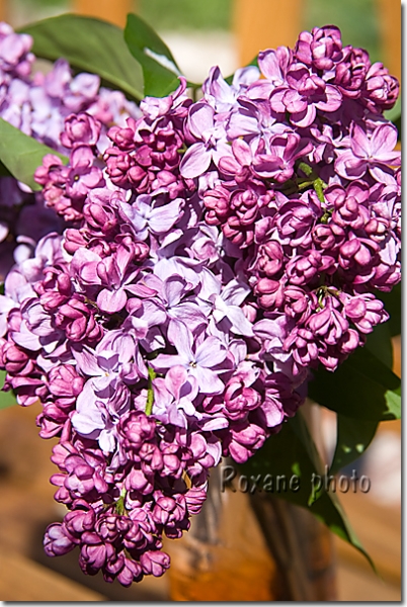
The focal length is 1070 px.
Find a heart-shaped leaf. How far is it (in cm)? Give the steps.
Pixel: (306, 473)
Endpoints: (269, 439), (373, 565)
Size in pixels = √((373 − 269)² + (565 − 439)²) = 163 px
Physical size ≈ 8.3 cm
Distance from the camera = focal length × physical size ÷ size in pixels = 1070 × 8.3 ÷ 163 = 54.5 cm
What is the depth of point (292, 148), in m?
0.447
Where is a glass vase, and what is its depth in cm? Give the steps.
Pixel: (251, 551)
Endpoints: (166, 547), (332, 555)
Size in pixels = √((332 − 166)² + (555 − 547)²) = 166 px
Physical size ≈ 10.2 cm
Distance from the camera = focal length × physical size ÷ size in pixels = 1070 × 10.2 ÷ 166 = 65.7 cm
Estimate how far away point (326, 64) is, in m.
0.460
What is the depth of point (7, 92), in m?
0.553
